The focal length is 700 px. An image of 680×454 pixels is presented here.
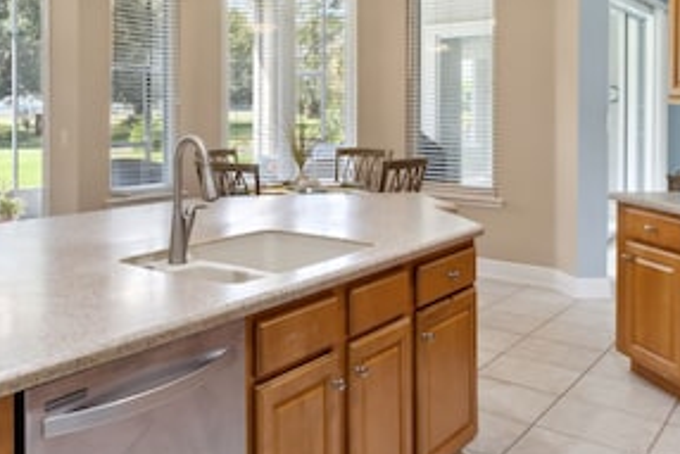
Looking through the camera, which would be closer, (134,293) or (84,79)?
(134,293)

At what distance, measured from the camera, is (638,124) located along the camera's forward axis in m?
7.69

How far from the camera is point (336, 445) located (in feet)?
6.71

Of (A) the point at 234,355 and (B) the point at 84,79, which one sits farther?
(B) the point at 84,79

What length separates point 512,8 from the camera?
217 inches

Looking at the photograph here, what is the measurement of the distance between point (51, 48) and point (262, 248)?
11.1 ft

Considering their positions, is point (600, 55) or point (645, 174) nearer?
point (600, 55)

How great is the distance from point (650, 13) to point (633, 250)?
482 cm

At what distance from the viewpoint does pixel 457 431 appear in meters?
2.78

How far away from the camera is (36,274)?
5.73 ft

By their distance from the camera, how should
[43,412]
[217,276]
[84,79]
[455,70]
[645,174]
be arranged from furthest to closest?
1. [645,174]
2. [455,70]
3. [84,79]
4. [217,276]
5. [43,412]

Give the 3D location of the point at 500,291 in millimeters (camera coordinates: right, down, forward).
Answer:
(1123, 430, 5585)

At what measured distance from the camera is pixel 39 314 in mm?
1410

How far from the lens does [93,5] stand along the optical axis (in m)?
4.81

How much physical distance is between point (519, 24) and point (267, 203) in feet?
10.4

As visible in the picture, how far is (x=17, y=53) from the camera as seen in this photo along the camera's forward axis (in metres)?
5.37

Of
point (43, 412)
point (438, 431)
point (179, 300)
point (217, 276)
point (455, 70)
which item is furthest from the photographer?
point (455, 70)

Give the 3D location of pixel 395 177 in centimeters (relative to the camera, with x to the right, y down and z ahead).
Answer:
(37, -38, 520)

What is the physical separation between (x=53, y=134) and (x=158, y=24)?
4.09ft

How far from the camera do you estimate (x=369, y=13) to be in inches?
237

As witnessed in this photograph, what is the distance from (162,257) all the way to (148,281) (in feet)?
1.15

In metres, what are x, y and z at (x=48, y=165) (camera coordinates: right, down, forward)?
(-2.27, -0.47, 5.12)

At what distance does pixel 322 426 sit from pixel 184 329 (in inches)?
26.4
